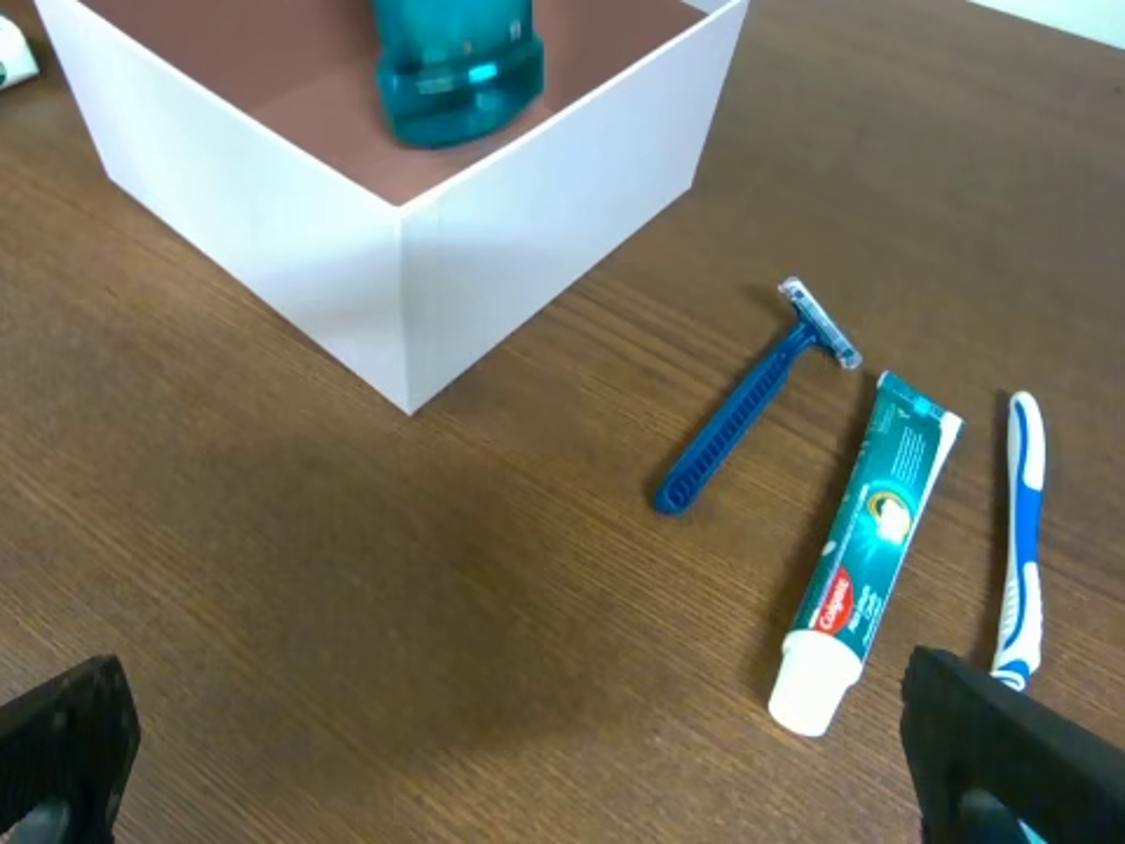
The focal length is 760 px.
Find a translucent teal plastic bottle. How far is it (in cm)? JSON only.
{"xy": [462, 45], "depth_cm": 34.1}
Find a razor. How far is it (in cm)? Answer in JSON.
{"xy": [816, 331], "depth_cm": 30.5}
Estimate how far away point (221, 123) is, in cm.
23.4
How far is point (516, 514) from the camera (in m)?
0.257
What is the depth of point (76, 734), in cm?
8.3
